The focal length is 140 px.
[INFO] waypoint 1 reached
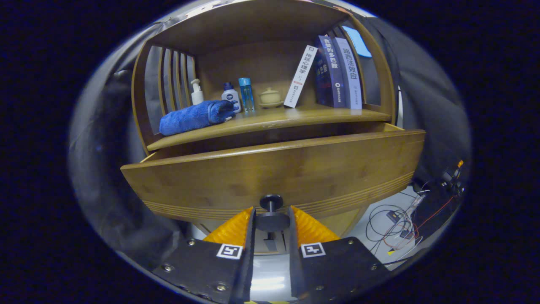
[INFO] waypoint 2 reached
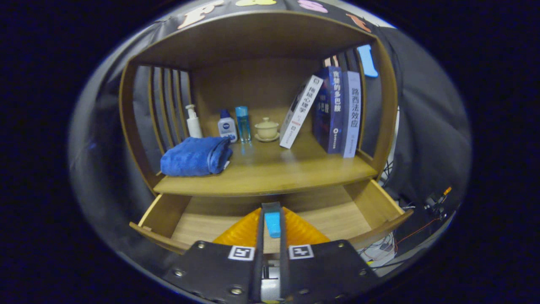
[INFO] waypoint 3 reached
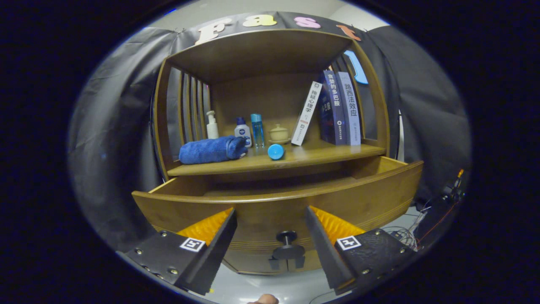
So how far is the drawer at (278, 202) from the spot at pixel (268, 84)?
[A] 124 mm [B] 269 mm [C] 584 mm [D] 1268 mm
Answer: [C]
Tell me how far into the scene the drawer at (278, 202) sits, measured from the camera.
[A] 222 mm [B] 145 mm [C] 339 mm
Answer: [B]
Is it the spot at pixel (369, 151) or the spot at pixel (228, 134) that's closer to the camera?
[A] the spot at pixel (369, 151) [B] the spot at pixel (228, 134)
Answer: [A]
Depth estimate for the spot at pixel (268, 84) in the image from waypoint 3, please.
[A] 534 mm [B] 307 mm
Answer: [A]
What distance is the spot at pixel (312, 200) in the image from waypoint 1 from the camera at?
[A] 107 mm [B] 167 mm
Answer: [B]
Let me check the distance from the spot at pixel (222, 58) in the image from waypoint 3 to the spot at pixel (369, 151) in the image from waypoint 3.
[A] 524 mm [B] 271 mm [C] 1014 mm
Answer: [A]
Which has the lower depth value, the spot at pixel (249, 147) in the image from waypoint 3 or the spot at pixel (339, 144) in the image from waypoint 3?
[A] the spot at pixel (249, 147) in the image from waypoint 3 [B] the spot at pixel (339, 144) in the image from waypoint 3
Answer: [B]
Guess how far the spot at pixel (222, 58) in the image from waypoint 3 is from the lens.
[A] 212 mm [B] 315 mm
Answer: [B]
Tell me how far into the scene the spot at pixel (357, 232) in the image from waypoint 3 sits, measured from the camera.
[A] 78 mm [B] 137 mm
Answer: [A]
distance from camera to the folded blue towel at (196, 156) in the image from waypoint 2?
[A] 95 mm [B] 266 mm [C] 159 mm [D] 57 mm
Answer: [B]
